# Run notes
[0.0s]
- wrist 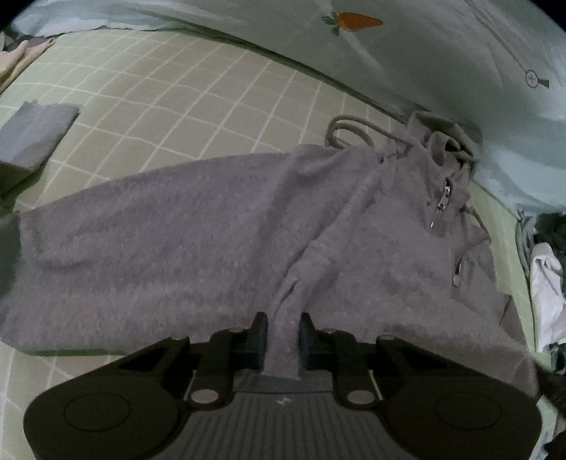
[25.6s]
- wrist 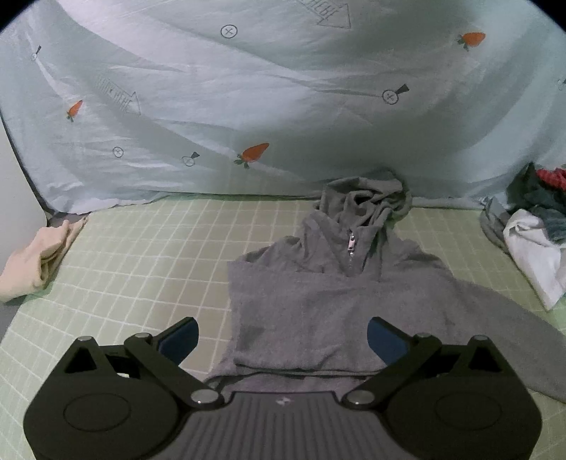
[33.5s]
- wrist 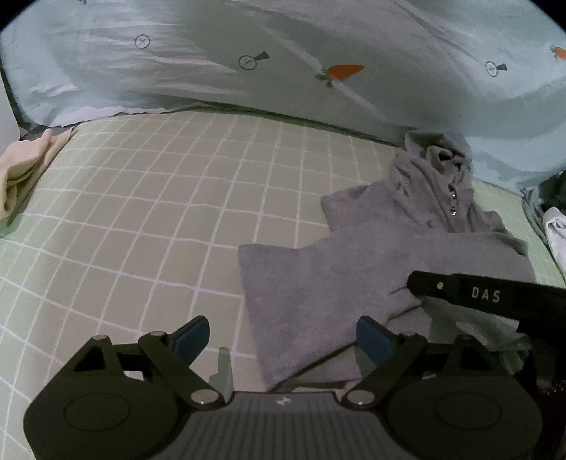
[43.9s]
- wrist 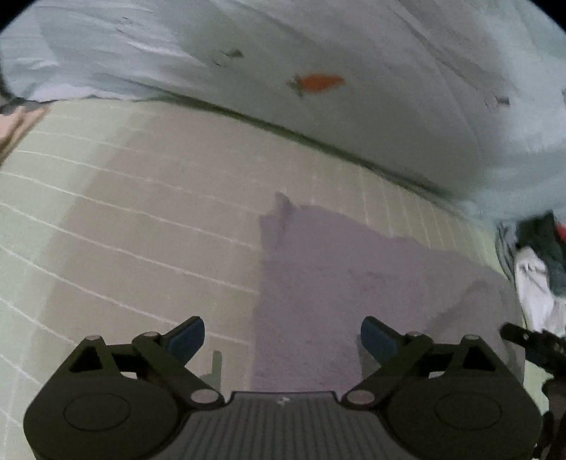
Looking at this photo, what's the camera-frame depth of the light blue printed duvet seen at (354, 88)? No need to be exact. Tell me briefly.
About 12 in from the camera.
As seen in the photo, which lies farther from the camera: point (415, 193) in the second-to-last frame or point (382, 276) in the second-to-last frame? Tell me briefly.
Point (415, 193) in the second-to-last frame is the farther one.
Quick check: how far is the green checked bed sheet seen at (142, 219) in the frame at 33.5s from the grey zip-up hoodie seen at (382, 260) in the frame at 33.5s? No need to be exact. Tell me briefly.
roughly 10 in
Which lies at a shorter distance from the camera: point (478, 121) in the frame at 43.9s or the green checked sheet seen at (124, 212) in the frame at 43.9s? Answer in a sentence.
That would be the green checked sheet seen at (124, 212) in the frame at 43.9s.
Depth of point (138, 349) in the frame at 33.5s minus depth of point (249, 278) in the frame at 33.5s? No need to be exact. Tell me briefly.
Around -5 in, I think.
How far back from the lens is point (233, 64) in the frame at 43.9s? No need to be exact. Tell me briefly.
About 11 in from the camera.
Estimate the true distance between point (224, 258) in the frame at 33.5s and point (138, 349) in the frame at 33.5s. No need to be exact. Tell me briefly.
6 in
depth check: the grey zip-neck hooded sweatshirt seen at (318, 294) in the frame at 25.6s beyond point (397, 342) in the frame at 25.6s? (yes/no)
Yes
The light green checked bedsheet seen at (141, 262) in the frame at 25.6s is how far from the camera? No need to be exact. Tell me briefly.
It's 17 in away.
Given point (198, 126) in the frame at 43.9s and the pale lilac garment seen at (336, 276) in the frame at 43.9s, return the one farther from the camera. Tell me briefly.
Point (198, 126) in the frame at 43.9s is more distant.
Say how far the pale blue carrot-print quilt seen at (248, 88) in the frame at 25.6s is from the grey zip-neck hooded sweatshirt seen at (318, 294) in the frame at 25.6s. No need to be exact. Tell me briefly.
About 14 in.
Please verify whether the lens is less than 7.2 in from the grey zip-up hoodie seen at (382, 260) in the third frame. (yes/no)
No
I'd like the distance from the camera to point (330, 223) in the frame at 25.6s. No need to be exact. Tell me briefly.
16 in, roughly.
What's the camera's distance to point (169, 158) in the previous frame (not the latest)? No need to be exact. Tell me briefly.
Estimated at 12 in.
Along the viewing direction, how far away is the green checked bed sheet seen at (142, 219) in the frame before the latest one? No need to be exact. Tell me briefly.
The depth is 10 in.
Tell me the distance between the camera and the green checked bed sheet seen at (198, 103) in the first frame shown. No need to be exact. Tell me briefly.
About 9 in.
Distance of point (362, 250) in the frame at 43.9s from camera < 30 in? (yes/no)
Yes
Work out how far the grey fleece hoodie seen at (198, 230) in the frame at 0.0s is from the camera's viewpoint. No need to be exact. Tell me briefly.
Roughly 7 in from the viewpoint.
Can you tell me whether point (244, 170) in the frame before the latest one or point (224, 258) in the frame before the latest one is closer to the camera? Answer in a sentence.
Point (224, 258) in the frame before the latest one sits closer.
